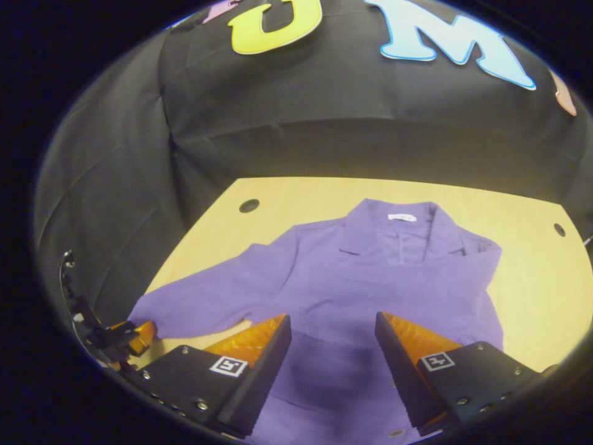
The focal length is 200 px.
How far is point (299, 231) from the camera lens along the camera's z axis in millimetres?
320

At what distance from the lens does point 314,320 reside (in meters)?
0.198

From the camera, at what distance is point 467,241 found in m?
0.221

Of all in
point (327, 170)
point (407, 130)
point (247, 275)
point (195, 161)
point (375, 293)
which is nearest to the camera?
point (375, 293)

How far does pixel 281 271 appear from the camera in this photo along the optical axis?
0.882ft

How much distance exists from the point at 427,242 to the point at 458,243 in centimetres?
5.0

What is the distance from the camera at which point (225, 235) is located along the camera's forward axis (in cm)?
37.5

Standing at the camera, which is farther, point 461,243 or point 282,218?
point 282,218

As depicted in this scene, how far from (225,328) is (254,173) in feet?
2.019

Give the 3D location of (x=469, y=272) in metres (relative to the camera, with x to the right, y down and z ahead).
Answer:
(0.211, 0.064, 0.176)

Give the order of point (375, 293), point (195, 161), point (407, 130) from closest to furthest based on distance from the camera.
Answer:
point (375, 293), point (407, 130), point (195, 161)

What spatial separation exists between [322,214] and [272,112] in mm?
352

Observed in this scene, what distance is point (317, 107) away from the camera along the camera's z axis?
0.396 metres

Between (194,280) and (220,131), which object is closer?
(194,280)

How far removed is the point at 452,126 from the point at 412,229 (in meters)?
0.287

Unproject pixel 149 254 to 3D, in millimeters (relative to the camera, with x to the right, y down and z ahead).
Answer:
(-865, 180, 940)

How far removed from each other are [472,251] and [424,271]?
92 mm

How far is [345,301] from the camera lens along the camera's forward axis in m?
0.208

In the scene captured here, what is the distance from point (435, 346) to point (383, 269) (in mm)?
170

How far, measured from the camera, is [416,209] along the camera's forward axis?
299 mm

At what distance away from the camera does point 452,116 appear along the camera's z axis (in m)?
0.272

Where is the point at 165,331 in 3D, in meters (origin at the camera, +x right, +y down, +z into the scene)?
(-0.213, 0.179, 0.221)

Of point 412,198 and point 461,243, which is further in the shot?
point 412,198
